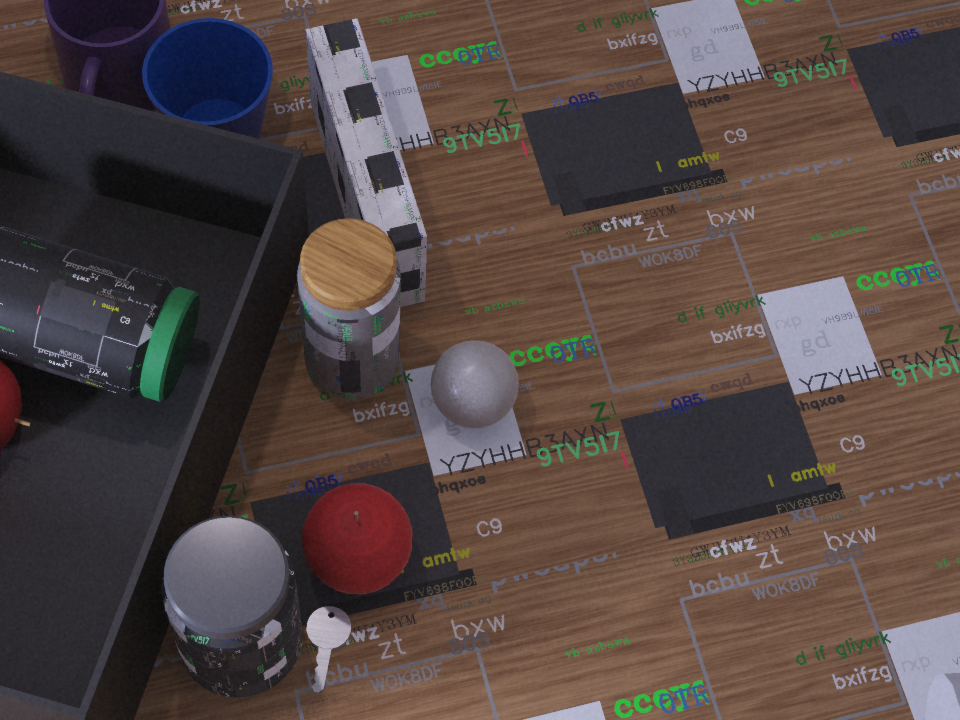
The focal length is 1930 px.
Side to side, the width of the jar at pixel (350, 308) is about six centimetres.
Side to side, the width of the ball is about six centimetres.
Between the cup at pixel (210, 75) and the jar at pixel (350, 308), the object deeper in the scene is the cup.
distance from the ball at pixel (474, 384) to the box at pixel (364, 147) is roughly seventeen centimetres
